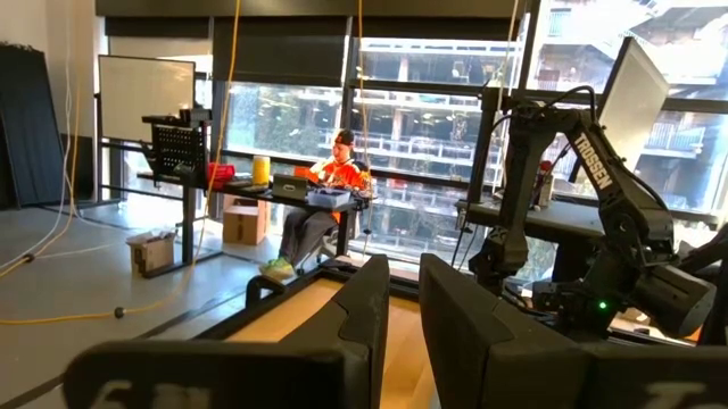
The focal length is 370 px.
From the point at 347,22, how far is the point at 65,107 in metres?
2.87

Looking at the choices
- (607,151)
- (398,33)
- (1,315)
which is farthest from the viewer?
(398,33)

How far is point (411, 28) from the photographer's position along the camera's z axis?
2.92 m

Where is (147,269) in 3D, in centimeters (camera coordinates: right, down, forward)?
(-163.1, 46.0, 270.7)

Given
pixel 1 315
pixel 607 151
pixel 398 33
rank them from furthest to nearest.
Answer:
pixel 398 33 → pixel 1 315 → pixel 607 151

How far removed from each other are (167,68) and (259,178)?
1511mm

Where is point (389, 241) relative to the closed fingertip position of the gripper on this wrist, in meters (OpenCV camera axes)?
(0.181, 0.272, 3.087)

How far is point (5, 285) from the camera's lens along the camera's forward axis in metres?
2.31

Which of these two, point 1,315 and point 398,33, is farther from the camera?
point 398,33

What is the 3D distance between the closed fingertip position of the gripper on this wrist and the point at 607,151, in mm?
602

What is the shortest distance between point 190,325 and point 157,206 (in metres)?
1.89

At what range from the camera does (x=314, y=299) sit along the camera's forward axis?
2.441 ft

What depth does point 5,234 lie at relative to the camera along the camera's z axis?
9.942ft

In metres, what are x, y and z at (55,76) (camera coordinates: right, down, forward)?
(-3.006, -1.264, 3.505)

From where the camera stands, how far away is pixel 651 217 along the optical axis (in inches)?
19.75

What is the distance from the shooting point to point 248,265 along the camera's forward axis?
10.360 feet

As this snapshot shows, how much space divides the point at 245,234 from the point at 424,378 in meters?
3.14

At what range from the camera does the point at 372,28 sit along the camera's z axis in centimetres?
300.2

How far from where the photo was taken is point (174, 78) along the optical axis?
3.01 meters

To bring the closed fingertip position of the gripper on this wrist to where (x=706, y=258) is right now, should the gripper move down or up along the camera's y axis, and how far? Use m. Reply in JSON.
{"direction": "down", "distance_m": 0.067}

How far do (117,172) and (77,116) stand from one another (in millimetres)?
634

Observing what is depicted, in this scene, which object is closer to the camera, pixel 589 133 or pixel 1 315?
pixel 589 133

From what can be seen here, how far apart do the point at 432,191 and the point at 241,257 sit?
1790 millimetres

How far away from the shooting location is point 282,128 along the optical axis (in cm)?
334.6

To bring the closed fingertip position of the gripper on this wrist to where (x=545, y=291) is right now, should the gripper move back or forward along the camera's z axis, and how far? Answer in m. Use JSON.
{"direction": "forward", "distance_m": 0.517}

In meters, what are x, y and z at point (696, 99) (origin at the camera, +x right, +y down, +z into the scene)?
(2.146, -0.707, 2.374)
